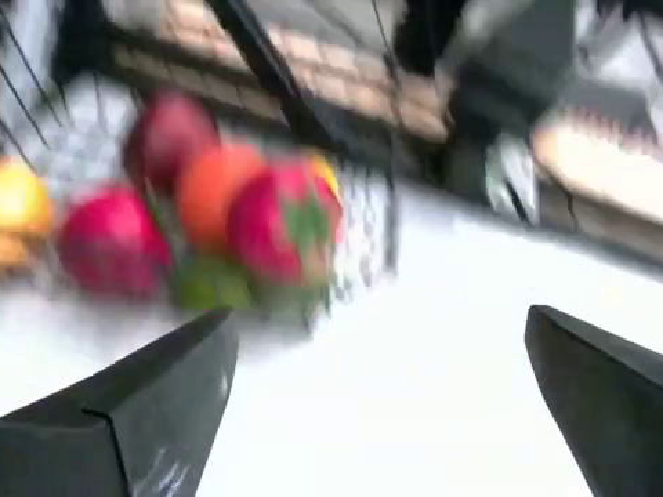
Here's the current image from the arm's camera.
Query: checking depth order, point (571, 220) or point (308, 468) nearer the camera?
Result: Point (308, 468), it seems.
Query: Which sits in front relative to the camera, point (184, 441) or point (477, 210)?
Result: Point (184, 441) is in front.
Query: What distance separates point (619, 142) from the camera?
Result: Around 21 inches.
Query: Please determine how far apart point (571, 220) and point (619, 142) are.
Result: Roughly 8 inches in a straight line.
